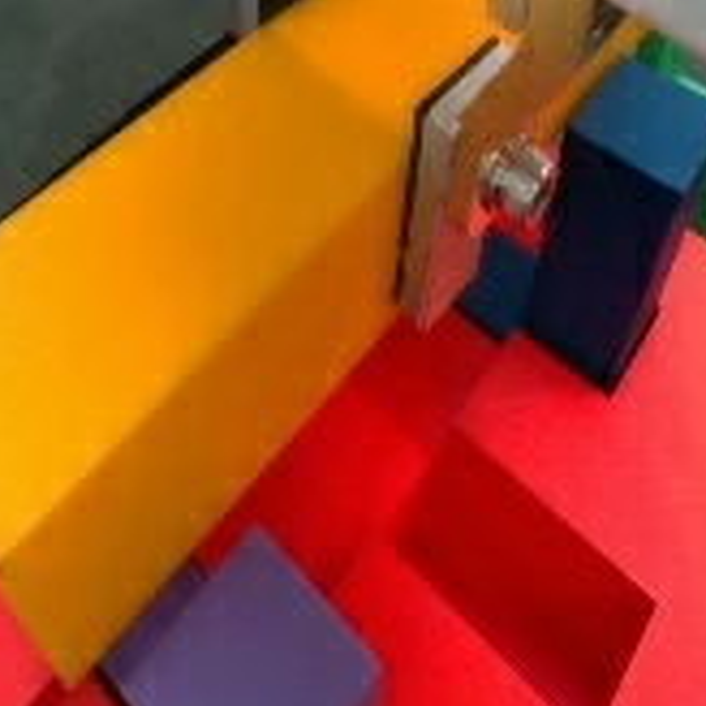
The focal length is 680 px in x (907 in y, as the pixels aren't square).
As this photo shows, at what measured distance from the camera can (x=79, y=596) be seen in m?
0.094

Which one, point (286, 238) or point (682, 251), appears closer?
point (286, 238)

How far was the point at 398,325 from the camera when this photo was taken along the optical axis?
0.733 ft

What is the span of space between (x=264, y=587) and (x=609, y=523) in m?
0.104

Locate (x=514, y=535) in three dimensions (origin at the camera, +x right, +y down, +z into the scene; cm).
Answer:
(4.6, 4.0, 19.8)

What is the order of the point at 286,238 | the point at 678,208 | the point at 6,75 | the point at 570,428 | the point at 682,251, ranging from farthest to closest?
the point at 6,75, the point at 682,251, the point at 570,428, the point at 678,208, the point at 286,238

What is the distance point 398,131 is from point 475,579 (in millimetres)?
138

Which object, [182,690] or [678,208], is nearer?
[182,690]

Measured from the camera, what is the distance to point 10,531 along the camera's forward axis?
0.078 m

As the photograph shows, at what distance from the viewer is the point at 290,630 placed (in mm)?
113

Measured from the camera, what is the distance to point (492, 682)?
0.161m

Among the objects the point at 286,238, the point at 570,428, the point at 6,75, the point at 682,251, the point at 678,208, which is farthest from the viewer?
the point at 6,75

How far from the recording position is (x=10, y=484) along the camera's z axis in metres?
0.081

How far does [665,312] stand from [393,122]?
0.133 meters

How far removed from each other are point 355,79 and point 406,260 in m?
0.026

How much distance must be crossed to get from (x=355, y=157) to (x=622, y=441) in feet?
0.385

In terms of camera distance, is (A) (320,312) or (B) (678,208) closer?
(A) (320,312)

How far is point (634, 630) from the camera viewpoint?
18.1 cm

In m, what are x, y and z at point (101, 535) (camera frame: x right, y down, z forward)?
(-0.035, 0.019, 0.091)

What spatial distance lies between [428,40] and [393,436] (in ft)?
0.330

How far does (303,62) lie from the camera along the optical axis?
12.2 centimetres

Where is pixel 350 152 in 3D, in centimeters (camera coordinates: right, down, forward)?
(0.0, -2.5, 11.2)

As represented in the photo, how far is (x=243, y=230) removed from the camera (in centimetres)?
10.3
